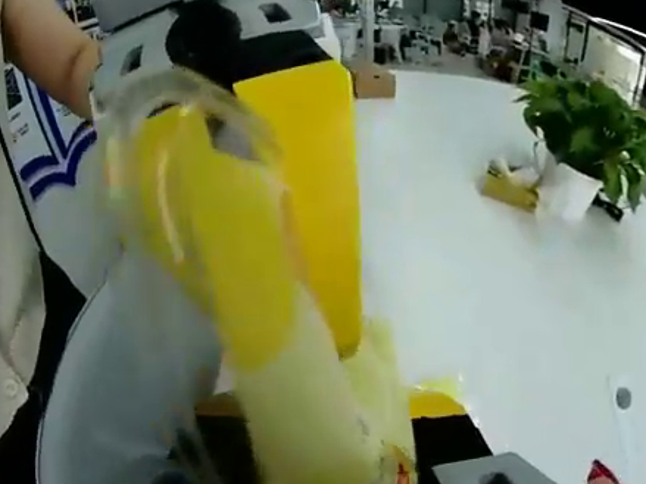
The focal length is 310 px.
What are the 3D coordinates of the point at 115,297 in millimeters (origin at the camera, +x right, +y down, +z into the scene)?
(-239, 62, 296)

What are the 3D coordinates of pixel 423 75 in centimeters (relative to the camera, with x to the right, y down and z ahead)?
(51.9, -88.0, 140.7)

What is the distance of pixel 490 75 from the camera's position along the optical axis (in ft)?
14.086

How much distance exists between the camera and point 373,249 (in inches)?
20.26

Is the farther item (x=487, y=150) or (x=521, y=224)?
(x=487, y=150)

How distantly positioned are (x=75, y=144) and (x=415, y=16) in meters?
5.779

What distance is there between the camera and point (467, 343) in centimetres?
37.4

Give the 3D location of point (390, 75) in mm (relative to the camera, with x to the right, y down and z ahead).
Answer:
(250, -627, 1030)

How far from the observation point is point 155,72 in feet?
0.208

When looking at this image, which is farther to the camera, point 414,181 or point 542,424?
point 414,181

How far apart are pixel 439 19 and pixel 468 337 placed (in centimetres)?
614.0

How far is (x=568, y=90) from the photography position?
0.405 metres

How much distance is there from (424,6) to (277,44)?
6282mm

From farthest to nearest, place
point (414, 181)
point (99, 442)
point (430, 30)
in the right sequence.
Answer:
point (430, 30) > point (414, 181) > point (99, 442)

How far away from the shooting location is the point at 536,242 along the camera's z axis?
1.641 feet

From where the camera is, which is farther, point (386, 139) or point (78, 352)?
point (386, 139)

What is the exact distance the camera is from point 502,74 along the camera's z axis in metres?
4.220

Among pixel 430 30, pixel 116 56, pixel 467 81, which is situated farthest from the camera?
pixel 430 30

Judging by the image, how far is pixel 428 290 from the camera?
0.444 m

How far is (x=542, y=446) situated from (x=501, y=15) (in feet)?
20.147

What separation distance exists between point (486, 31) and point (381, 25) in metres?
1.922

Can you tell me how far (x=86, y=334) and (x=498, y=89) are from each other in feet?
5.955

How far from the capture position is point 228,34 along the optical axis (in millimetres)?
72
